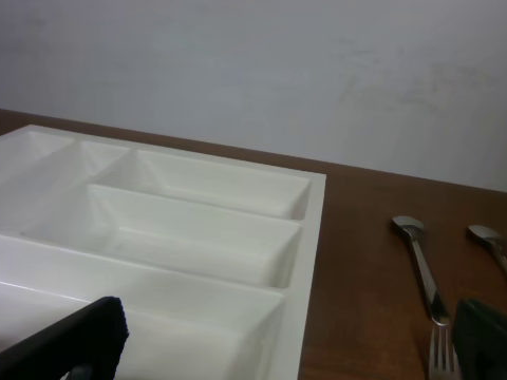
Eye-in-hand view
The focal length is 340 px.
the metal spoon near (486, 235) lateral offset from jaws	Right 26.6 cm.
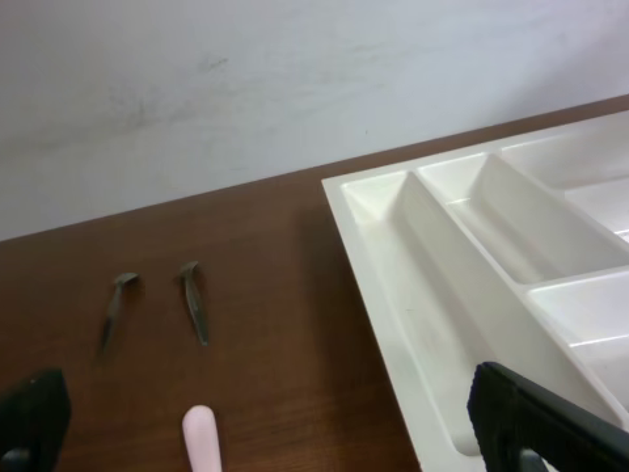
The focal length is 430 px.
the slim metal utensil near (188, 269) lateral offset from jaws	Left 9.1 cm.
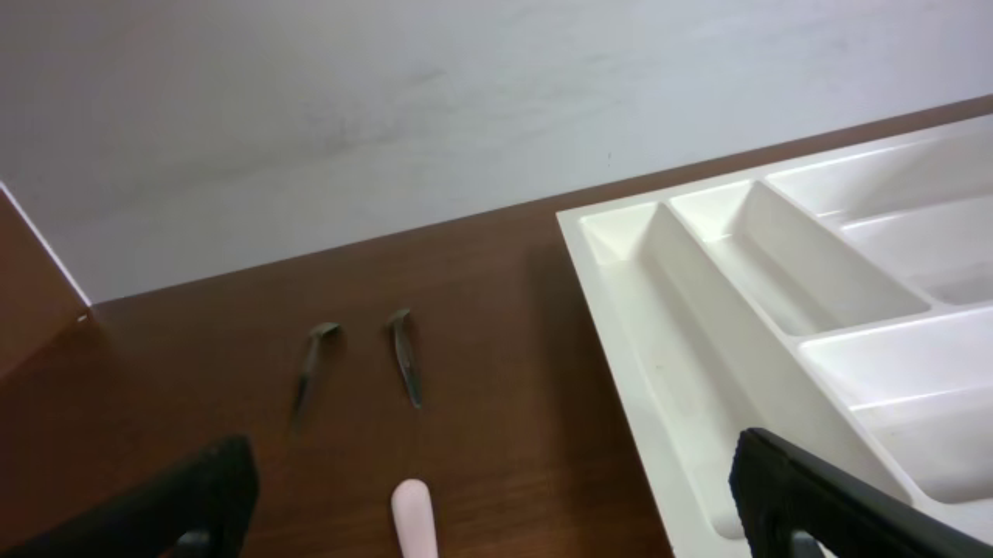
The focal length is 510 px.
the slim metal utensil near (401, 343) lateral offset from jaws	Left 8.3 cm.
